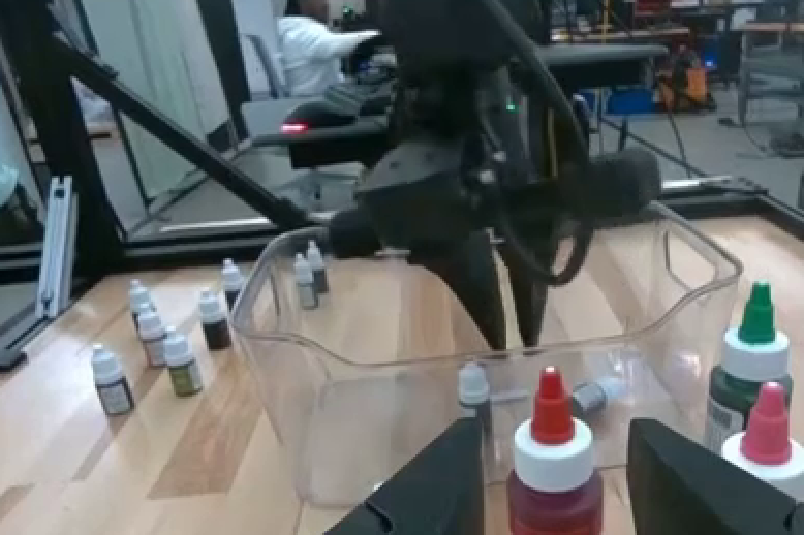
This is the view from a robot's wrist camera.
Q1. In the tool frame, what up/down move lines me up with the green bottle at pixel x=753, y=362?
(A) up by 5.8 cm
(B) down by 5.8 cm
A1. B

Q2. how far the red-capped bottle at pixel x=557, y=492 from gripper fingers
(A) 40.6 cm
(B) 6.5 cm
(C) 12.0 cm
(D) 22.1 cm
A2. C

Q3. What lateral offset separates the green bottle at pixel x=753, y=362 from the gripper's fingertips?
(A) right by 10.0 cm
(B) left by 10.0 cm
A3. A

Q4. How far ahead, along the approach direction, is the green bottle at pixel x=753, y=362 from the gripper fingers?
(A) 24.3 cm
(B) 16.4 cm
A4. B

